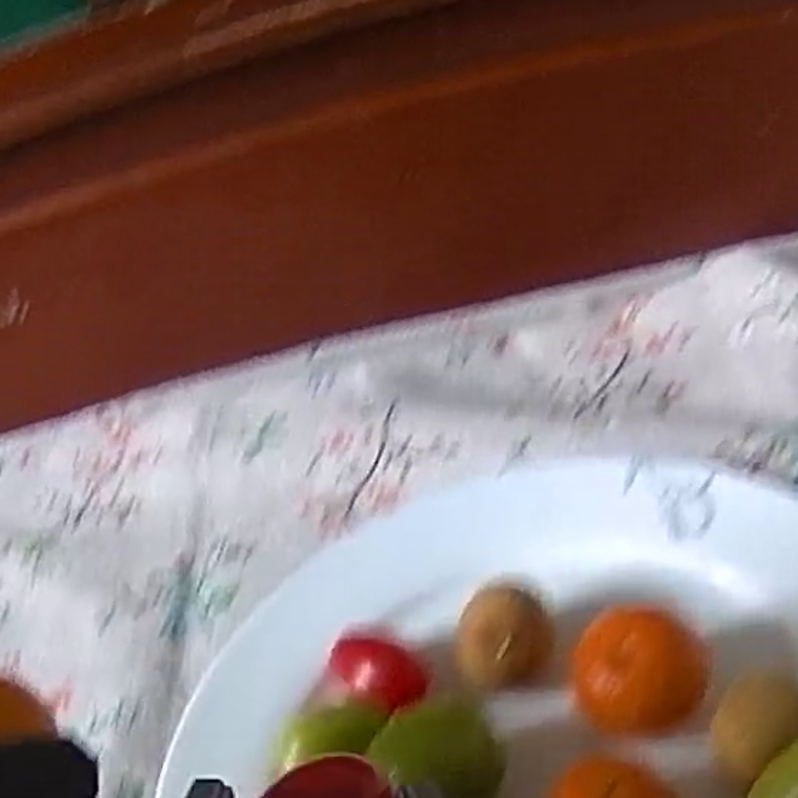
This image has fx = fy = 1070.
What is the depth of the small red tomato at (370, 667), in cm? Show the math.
Real size ≈ 2.8 cm
Endpoints: (332, 652), (427, 690)
Size in pixels = sqrt((427 - 332)^2 + (690 - 652)^2) = 102 px
Depth = focal length * real size / size in pixels = 1070 * 2.8 / 102 = 29.4 cm
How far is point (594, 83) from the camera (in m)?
0.324
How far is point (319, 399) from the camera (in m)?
0.391
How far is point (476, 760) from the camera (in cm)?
23.7
